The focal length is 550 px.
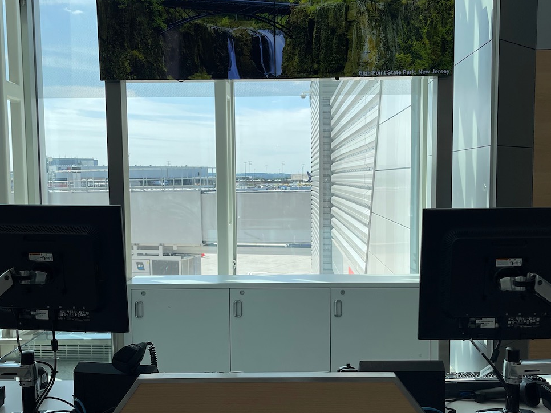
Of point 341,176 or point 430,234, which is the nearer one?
point 430,234

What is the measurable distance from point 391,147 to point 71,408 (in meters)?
3.60

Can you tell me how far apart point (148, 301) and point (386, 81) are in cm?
269

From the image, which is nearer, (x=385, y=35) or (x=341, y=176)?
(x=385, y=35)

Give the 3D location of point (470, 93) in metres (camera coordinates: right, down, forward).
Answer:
(1.27, -0.73, 3.60)

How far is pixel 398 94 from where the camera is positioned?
15.4 ft

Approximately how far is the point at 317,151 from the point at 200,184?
103cm

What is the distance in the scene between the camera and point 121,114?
142 inches

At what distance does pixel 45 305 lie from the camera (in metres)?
1.69

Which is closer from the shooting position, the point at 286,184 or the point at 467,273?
the point at 467,273

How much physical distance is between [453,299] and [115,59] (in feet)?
8.94

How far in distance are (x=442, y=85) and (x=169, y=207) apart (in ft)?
7.91

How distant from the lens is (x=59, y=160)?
4.72 meters

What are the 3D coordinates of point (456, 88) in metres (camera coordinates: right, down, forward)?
(1.26, -0.82, 3.86)

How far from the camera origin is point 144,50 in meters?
3.53

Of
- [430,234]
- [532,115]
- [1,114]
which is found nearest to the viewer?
[430,234]

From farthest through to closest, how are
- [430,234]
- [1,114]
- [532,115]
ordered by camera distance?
[1,114] > [532,115] > [430,234]

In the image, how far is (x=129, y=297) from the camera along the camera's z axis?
12.5ft

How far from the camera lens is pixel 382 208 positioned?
16.0ft

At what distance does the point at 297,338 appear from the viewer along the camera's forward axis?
12.2 ft

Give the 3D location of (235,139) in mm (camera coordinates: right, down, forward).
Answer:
(-329, -556, 4578)

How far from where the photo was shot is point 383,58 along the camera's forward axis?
3.56 m

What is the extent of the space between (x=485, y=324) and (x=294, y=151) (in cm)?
316
